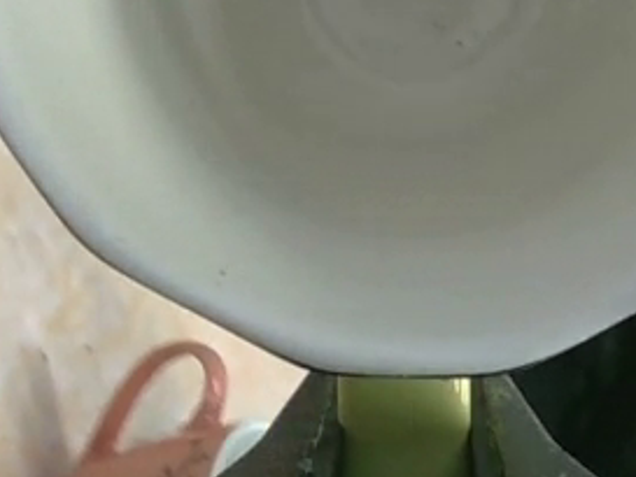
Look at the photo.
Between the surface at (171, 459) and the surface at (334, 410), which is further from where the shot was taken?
the surface at (171, 459)
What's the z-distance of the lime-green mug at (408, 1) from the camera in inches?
4.6 inches
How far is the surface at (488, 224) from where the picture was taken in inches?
4.2 inches
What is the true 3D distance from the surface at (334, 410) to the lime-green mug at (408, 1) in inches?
1.9 inches
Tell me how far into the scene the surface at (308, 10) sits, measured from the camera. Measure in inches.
4.6 inches
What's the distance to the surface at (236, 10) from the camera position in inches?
4.5 inches
